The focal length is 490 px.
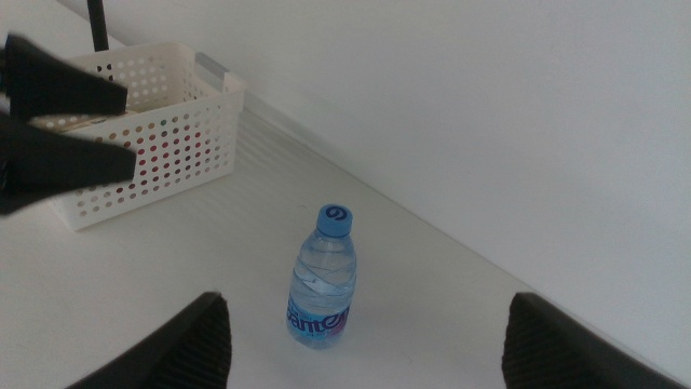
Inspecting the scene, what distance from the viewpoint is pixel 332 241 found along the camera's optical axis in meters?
0.43

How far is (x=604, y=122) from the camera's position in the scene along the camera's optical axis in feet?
1.64

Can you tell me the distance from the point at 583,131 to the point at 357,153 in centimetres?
32.9

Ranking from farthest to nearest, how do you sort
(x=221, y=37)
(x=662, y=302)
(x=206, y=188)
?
(x=221, y=37), (x=206, y=188), (x=662, y=302)

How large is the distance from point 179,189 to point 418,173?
0.33m

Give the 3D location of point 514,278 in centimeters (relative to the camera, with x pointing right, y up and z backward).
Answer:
(22.8, -11.3, -66.0)

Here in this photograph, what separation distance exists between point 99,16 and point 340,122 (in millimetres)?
361

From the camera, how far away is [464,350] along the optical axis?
55.5 cm

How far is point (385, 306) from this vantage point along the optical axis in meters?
0.59

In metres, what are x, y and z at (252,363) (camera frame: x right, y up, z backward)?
(-0.096, -0.174, -0.504)

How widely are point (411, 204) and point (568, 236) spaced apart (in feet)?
0.72

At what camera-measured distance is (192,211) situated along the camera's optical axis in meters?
0.67

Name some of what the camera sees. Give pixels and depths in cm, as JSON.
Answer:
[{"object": "white perforated dustbin", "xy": [151, 130], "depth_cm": 57.7}]

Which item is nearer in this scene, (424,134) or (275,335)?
(275,335)

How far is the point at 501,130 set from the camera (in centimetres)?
57.9

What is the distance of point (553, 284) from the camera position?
615 mm

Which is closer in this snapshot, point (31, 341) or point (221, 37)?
point (31, 341)

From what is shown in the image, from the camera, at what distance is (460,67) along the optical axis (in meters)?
0.58
